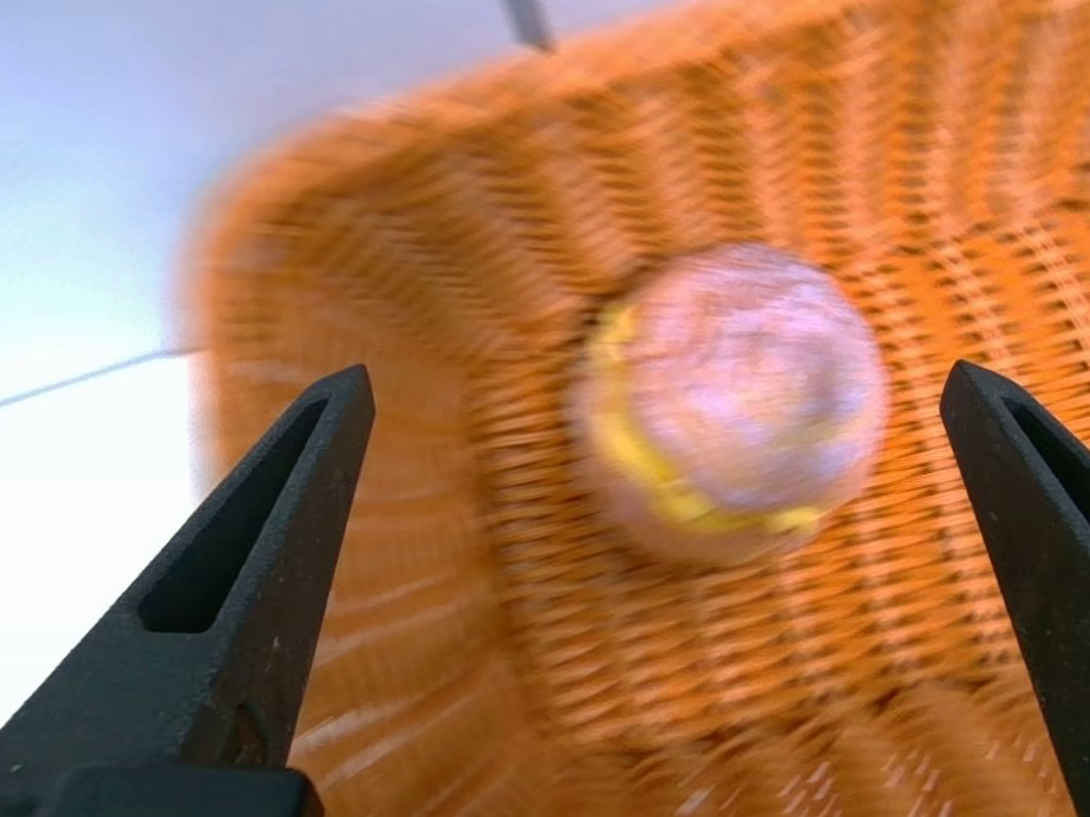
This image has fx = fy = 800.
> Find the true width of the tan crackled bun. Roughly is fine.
7 centimeters
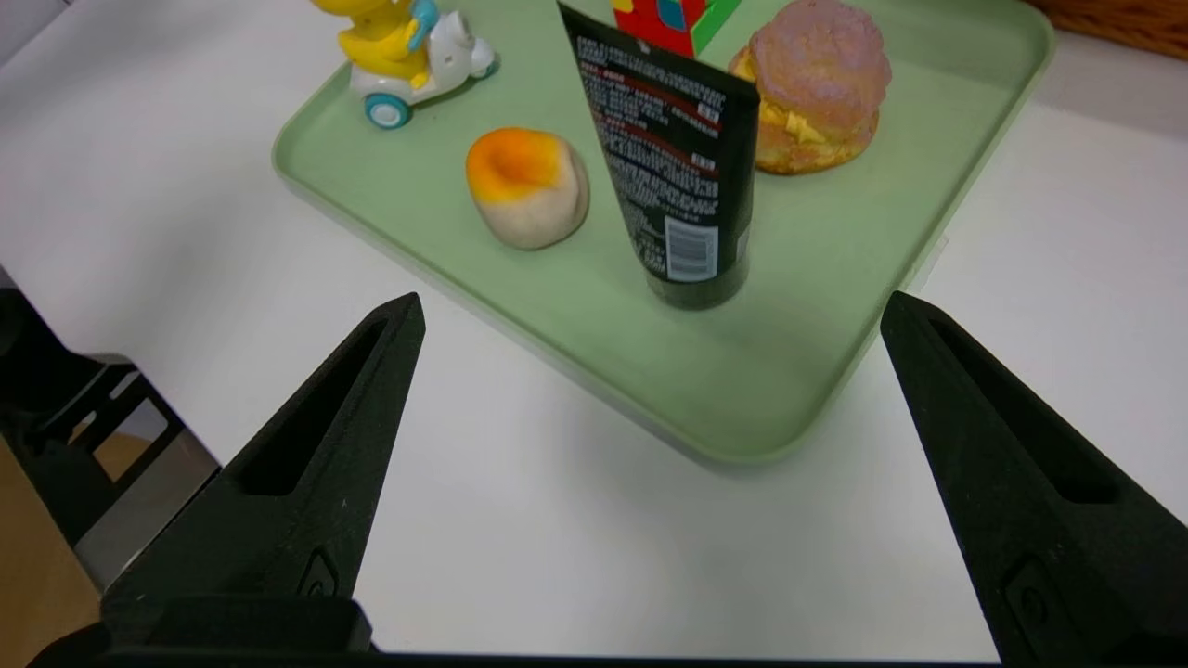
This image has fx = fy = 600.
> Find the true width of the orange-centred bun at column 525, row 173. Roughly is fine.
6 centimeters
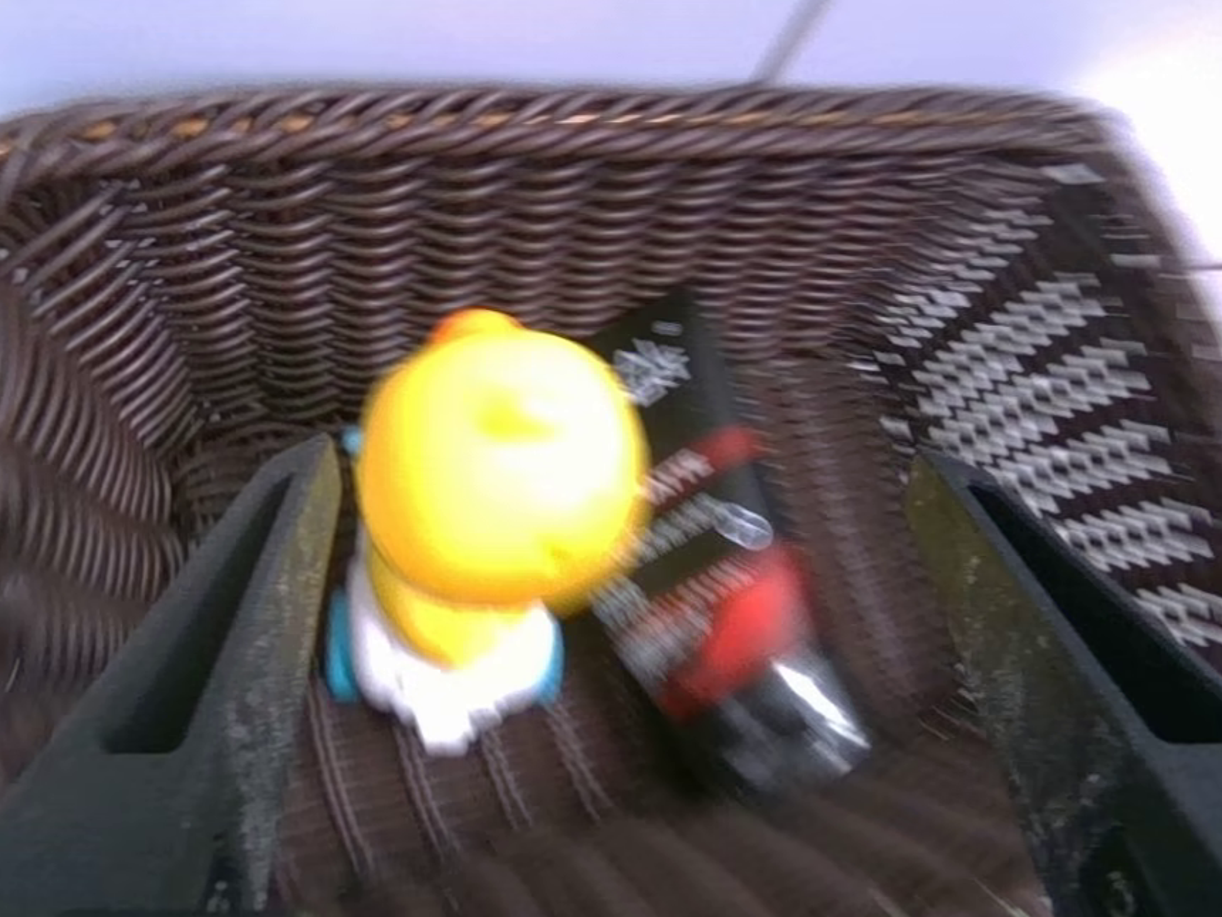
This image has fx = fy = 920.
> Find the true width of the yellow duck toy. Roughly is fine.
5 centimeters
